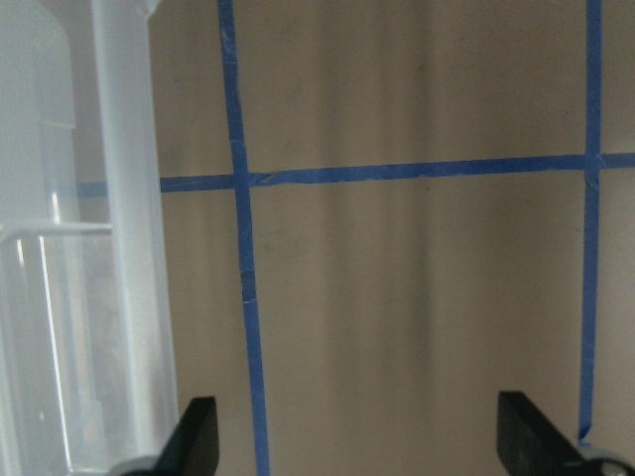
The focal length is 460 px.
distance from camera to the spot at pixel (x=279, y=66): 30.2 centimeters
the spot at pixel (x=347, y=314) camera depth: 32.7 centimeters
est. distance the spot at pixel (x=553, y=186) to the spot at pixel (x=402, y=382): 17.2 centimeters
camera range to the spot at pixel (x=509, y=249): 31.9 centimeters
